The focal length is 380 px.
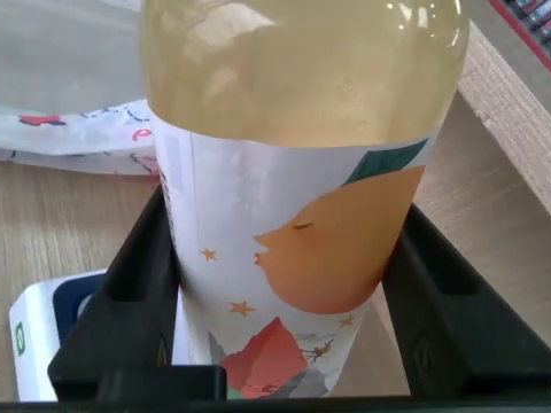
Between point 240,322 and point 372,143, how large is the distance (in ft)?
0.18

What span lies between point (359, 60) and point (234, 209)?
34mm

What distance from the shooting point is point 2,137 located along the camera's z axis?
0.760ft

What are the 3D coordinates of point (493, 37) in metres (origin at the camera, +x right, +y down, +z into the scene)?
(0.121, -0.095, 0.221)

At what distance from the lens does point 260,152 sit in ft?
0.21

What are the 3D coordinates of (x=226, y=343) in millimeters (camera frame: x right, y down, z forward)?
(-14, 38, 103)

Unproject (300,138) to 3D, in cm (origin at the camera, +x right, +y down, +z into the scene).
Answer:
(0.4, -1.2, 6.4)

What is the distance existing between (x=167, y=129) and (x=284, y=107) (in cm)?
2.3

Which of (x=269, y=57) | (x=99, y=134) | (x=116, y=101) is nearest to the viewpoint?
(x=269, y=57)

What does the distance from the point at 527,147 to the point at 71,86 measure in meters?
0.38

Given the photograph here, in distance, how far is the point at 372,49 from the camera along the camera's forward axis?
6.3 cm

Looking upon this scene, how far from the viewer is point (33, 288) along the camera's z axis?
20.8 cm

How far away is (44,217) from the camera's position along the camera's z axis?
0.903ft

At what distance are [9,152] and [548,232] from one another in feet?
1.21

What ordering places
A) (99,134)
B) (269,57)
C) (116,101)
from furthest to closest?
(116,101) → (99,134) → (269,57)

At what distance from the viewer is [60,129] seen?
25.6 cm

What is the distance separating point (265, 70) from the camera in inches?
2.41

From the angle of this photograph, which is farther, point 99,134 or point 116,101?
point 116,101

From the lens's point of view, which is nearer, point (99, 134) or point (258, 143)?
point (258, 143)

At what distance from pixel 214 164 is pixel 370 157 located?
28 mm

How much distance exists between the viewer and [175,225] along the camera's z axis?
0.09 m

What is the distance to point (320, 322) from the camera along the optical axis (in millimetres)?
99

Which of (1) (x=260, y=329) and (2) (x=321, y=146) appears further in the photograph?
(1) (x=260, y=329)
